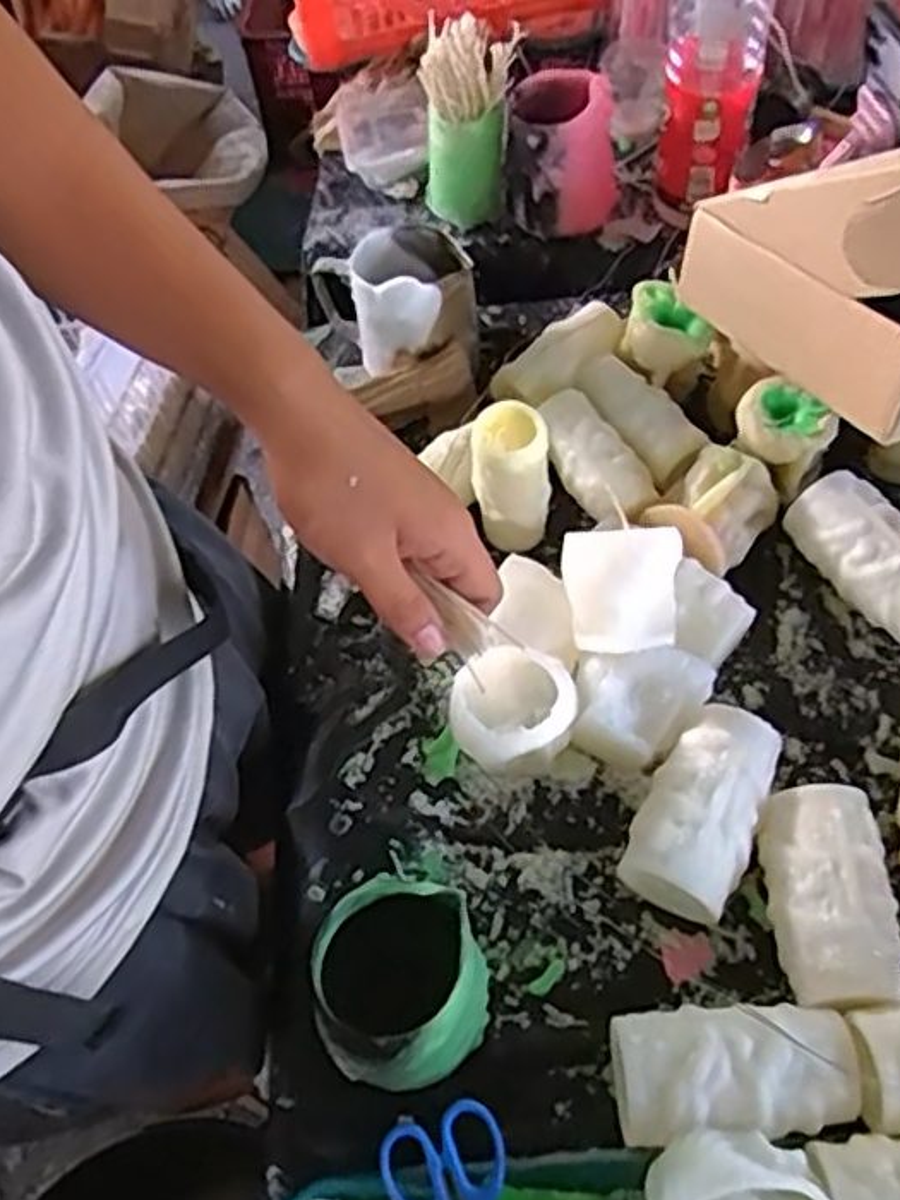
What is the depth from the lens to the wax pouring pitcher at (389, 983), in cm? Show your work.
Edge pixels: (396, 875), (397, 1093)
Physical size across the view ≈ 11.4 cm
Apparent size = √((397 − 396)² + (1093 − 875)²) = 218 px
Focal length ≈ 990 px
Distance = focal length × physical size / apparent size = 990 × 11.4 / 218 = 51.8 cm
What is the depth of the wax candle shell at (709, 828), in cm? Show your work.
Edge pixels: (748, 711), (658, 908)
Physical size across the view ≈ 13.0 cm
Apparent size = √((748 − 658)² + (908 − 711)²) = 217 px
Distance = focal length × physical size / apparent size = 990 × 13.0 / 217 = 59.3 cm
